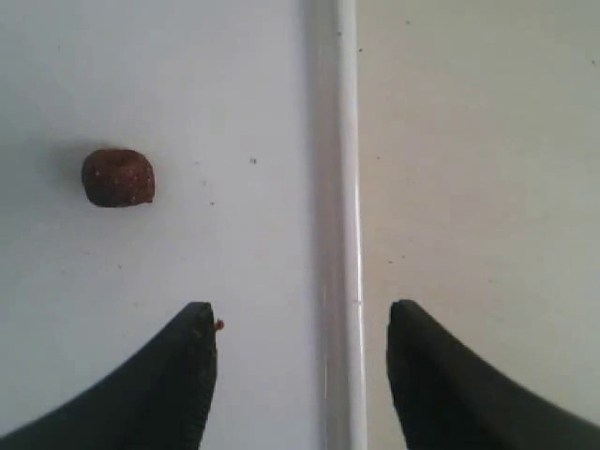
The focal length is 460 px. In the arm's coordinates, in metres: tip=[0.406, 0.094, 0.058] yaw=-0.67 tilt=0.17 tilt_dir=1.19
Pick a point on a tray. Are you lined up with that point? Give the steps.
Tray: at (234, 91)
Going straight down, the gripper lands at: (308, 251)
Offset right in the picture ≈ -0.032 m
Offset up in the picture ≈ 0.066 m
Picture right, in the arm's axes = (cos(yaw), sin(yaw)) = (cos(-0.67), sin(-0.67)) = (0.784, -0.621)
Picture up, in the arm's axes = (-sin(yaw), cos(yaw)) = (0.621, 0.784)
Move = offset right × picture right + offset up × picture up = -0.032 × (0.784, -0.621) + 0.066 × (0.621, 0.784) = (0.016, 0.072) m
New position = tip + move = (0.406, 0.094) + (0.016, 0.072) = (0.422, 0.166) m
Length of the move = √(0.016² + 0.072²) = 0.074 m
Lined up (within 0.02 m)? 0.074 ≥ 0.02, so no
